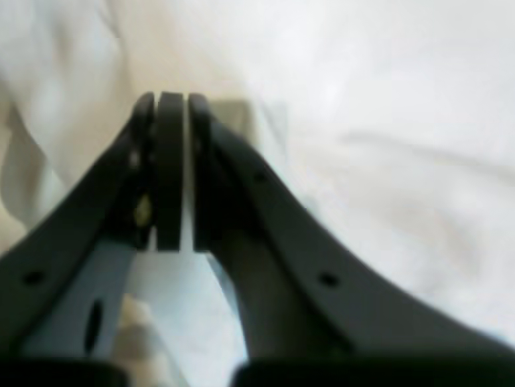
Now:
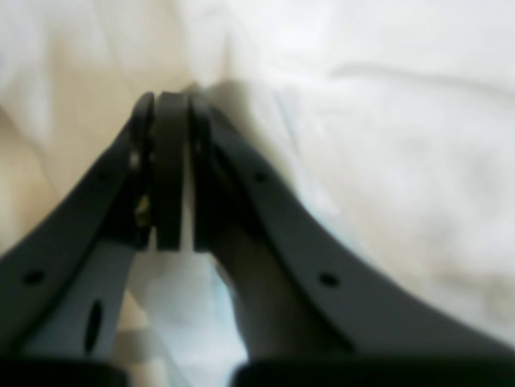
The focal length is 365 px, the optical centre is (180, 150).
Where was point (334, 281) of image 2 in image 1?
on the gripper
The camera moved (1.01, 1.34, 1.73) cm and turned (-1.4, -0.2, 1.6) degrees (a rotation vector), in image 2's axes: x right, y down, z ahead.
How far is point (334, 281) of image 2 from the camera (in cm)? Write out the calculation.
Same point in image 1: it moves with the camera, so can't triangulate
Depth by eye ≈ 5.9 cm
